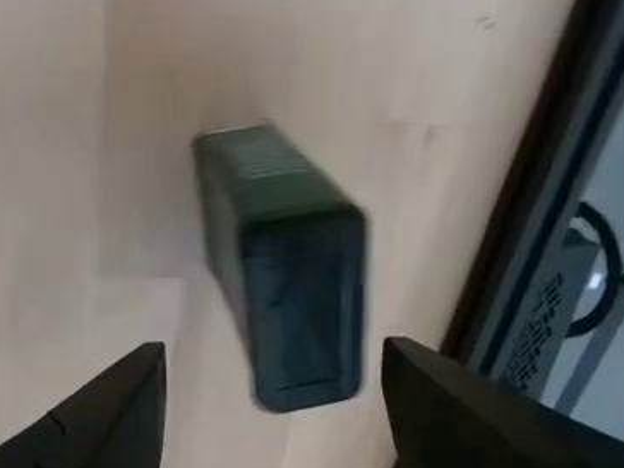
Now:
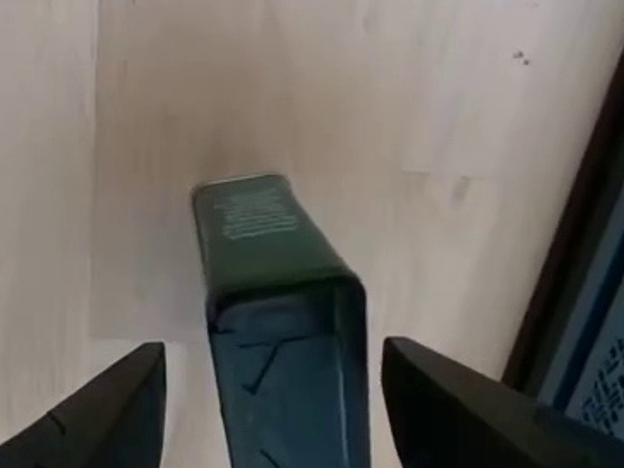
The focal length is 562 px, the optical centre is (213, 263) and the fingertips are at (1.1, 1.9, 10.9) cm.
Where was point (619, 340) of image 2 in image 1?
[545, 282]
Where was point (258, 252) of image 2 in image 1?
[276, 190]
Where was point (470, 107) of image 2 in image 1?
[441, 64]
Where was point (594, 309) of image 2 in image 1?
[529, 257]
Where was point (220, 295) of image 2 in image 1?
[247, 224]
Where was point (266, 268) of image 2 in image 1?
[285, 202]
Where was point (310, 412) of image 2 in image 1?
[318, 323]
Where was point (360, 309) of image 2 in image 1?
[364, 235]
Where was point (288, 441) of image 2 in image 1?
[300, 349]
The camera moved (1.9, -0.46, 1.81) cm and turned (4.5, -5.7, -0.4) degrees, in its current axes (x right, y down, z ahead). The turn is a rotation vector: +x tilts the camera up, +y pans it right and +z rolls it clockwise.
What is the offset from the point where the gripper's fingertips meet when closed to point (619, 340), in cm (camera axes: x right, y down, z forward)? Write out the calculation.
Match in image 1: (545, 282)
Lens distortion: small
With the camera's turn undone = (545, 282) rotated by (-4.5, 5.7, 0.4) degrees = (628, 332)
Disparity in x = 628 − 619 = 9 px, too small to triangulate
Depth by eye ≈ 19.2 cm
Right of the camera ≈ 14.1 cm
Down from the camera ≈ 2.7 cm
Offset = (right, down, depth) − fingertips = (14.1, 2.7, 19.2) − (1.1, 1.9, 10.9) = (13.0, 0.8, 8.3) cm
If I closed now, would that point be between the fingertips? no
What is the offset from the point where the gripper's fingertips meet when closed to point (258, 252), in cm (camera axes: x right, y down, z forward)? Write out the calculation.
Match in image 1: (276, 190)
Lens distortion: small
With the camera's turn undone = (276, 190) rotated by (-4.5, 5.7, 0.4) degrees = (333, 234)
Disparity in x = 333 − 258 = 75 px
Pixels from centre = 333 − 213 = 120 px
Depth = (focal length × move right − pixels from centre × move ahead) / disparity = (562 × 1.9 − 120 × 1.81) / 75 = (1067.8 − 217.2) / 75 = 850.6 / 75 = 11.3 cm
Right of the camera = (x − centre x) × depth / focal length = (258 − 213) × 11.3 / 562 = 0.9 cm
Down from the camera = (y − centre y) × depth / focal length = (252 − 263) × 11.3 / 562 = -0.2 cm
Offset = (right, down, depth) − fingertips = (0.9, -0.2, 11.3) − (1.1, 1.9, 10.9) = (-0.2, -2.1, 0.4) cm
If I closed now, would that point be between the fingertips? maybe
